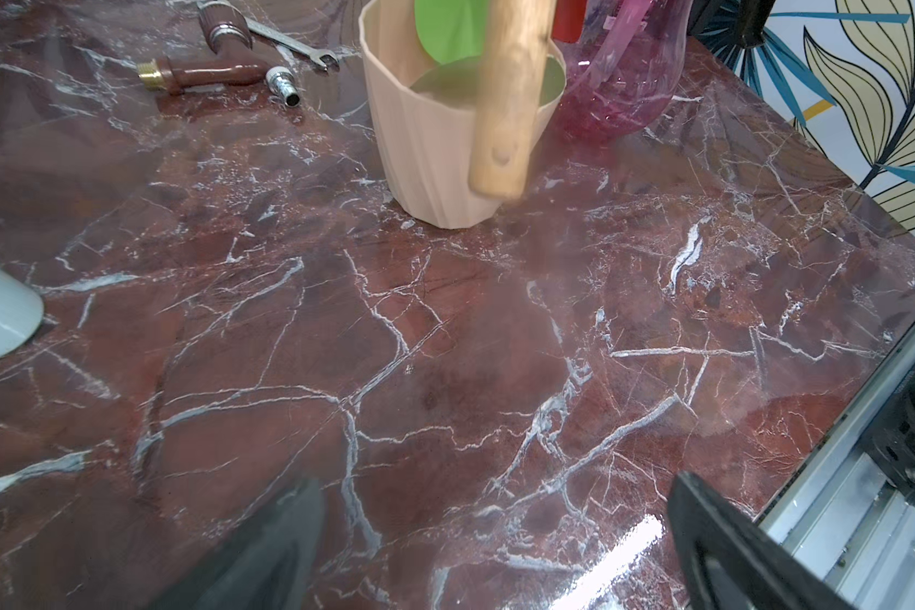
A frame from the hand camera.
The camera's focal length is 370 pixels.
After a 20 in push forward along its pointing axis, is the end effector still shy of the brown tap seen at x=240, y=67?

No.

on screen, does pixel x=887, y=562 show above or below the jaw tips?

Below.

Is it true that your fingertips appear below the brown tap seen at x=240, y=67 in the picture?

Yes.

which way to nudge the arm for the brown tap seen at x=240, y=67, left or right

Left.

